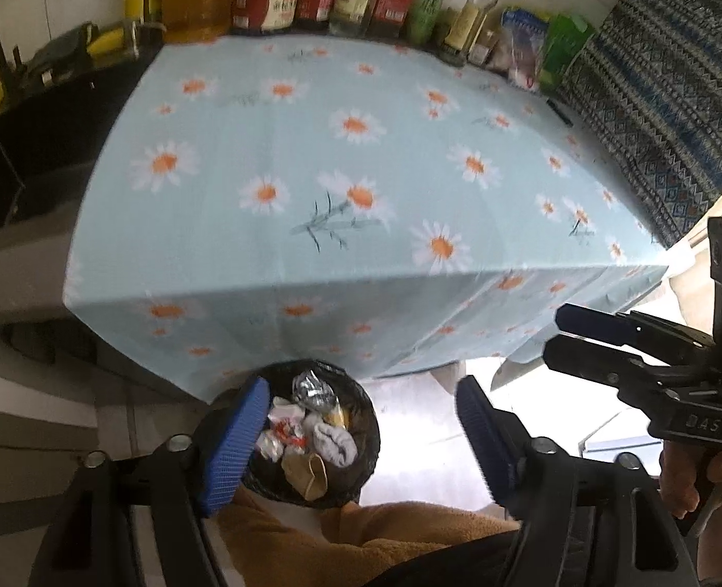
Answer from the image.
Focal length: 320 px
**Question:** How far from the camera would you say pixel [356, 41] is?
**Answer:** Somewhere near 39.9 centimeters.

**Question:** Next, the distance between pixel [423, 204] and pixel [299, 360].
**Answer:** Roughly 31.3 centimeters.

**Question:** How much farther from the camera is pixel [278, 494] than pixel [423, 204]?
**Answer:** Pixel [278, 494] sits 14.5 centimeters further back.

**Question:** What is the distance between pixel [355, 467] and pixel [278, 494], measured point to point?
**Answer:** About 13.7 centimeters apart.

**Question:** Does pixel [262, 84] or pixel [299, 360] sit farther from the camera?
**Answer:** The more distant is pixel [299, 360].

